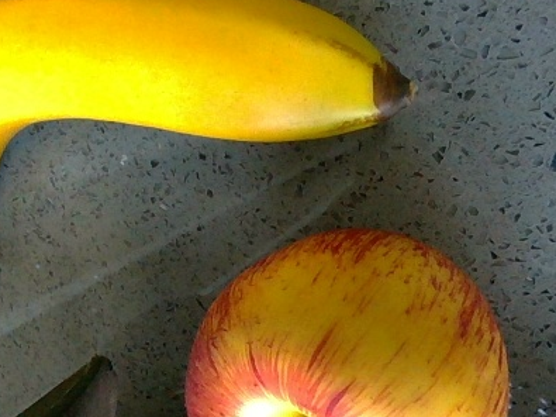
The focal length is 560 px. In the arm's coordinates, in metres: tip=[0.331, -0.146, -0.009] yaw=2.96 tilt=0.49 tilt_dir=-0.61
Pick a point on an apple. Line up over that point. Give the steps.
Apple: at (346, 381)
Spot straight below the gripper: (336, 376)
Offset right in the picture ≈ 0.002 m
Offset up in the picture ≈ -0.001 m
Picture right, in the arm's axes = (cos(yaw), sin(yaw)) = (cos(2.96), sin(2.96)) = (-0.984, 0.181)
Picture up, in the arm's axes = (-sin(yaw), cos(yaw)) = (-0.181, -0.984)
Move = offset right × picture right + offset up × picture up = 0.002 × (-0.984, 0.181) + (-0.001) × (-0.181, -0.984) = (-0.002, 0.001) m
New position = tip + move = (0.331, -0.146) + (-0.002, 0.001) = (0.329, -0.145) m
Length of the move = √((-0.002)² + 0.001²) = 0.002 m
Already lined up (within 0.02 m)? 0.002 < 0.02, so yes
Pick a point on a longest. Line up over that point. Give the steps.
Longest: at (186, 57)
Spot straight below the gripper: (336, 376)
Offset right in the picture ≈ -0.049 m
Offset up in the picture ≈ 0.054 m
Picture right, in the arm's axes = (cos(yaw), sin(yaw)) = (cos(2.96), sin(2.96)) = (-0.984, 0.181)
Picture up, in the arm's axes = (-sin(yaw), cos(yaw)) = (-0.181, -0.984)
Move = offset right × picture right + offset up × picture up = -0.049 × (-0.984, 0.181) + 0.054 × (-0.181, -0.984) = (0.038, -0.062) m
New position = tip + move = (0.331, -0.146) + (0.038, -0.062) = (0.369, -0.208) m
Length of the move = √(0.038² + (-0.062)²) = 0.073 m
Already lined up (within 0.02 m)? 0.073 ≥ 0.02, so no
